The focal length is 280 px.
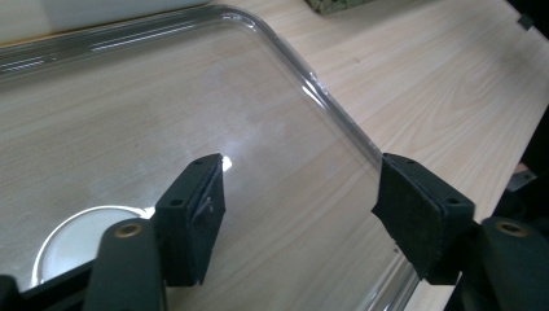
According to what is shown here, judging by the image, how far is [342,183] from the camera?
0.533 feet

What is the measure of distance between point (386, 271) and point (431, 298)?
3.1 cm

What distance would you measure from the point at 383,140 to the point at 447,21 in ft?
0.74

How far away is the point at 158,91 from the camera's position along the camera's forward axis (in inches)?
5.76

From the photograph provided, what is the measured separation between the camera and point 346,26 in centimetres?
23.9

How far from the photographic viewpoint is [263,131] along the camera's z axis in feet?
0.52

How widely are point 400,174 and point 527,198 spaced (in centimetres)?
48.9

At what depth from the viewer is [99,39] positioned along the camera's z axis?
0.475 ft

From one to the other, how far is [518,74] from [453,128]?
0.18 meters

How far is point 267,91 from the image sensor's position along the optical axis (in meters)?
0.17

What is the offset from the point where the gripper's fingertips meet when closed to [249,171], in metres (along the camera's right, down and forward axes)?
(-0.023, 0.001, 0.031)

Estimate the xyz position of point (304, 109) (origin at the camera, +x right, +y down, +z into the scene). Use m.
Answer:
(0.019, -0.029, 0.177)

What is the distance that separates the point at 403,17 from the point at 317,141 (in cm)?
20.5

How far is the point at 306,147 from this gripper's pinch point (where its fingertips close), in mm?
53

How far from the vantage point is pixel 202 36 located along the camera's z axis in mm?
173

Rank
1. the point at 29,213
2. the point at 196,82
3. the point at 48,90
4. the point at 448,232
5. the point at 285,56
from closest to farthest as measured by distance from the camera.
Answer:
the point at 448,232
the point at 29,213
the point at 48,90
the point at 196,82
the point at 285,56

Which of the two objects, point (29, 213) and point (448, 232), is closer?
point (448, 232)

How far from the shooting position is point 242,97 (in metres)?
0.16

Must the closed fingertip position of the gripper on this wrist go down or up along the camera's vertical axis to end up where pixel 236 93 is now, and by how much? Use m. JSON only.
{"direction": "up", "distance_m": 0.043}

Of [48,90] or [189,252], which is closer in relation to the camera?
[189,252]

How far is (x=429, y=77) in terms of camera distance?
252 millimetres

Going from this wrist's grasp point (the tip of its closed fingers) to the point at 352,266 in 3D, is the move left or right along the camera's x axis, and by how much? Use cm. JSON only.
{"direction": "right", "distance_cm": 3.0}

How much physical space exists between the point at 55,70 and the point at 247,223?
116 millimetres

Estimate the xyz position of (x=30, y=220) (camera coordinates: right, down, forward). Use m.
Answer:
(-0.091, 0.024, 0.104)

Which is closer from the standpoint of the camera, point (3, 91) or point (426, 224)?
point (426, 224)

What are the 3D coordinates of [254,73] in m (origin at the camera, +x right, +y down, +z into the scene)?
(-0.013, -0.052, 0.176)

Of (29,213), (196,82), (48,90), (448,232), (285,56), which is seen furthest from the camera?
(285,56)
